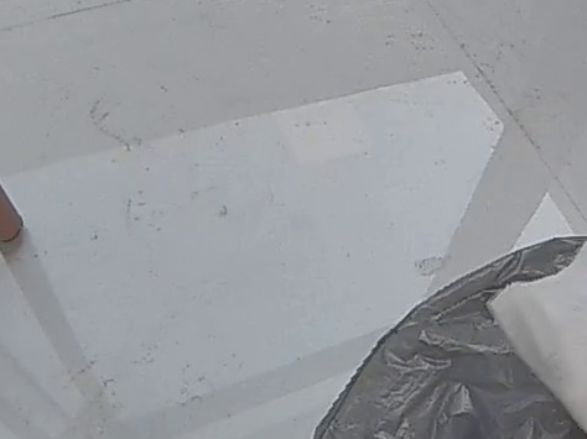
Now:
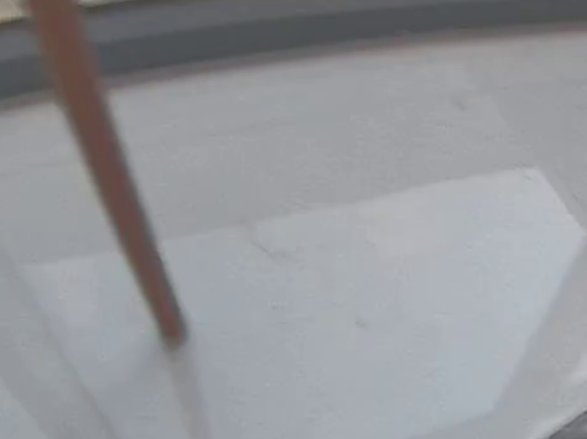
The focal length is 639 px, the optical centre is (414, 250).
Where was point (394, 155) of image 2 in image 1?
[285, 37]
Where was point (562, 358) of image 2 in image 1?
[480, 254]
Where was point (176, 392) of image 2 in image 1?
[34, 316]
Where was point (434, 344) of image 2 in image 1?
[331, 244]
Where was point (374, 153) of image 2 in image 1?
[262, 36]
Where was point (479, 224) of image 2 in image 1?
[383, 109]
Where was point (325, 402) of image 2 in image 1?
[204, 317]
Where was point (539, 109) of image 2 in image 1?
out of view
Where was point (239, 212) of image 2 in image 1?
[107, 108]
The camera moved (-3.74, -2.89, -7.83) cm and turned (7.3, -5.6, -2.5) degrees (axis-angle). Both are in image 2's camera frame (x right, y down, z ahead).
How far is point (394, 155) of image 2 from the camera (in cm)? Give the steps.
Match in image 1: (285, 37)
Lens distortion: too large to triangulate
Depth by eye: about 73.2 cm
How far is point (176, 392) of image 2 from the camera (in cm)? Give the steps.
Match in image 1: (34, 316)
Lens distortion: too large to triangulate
Depth by eye: about 52.7 cm
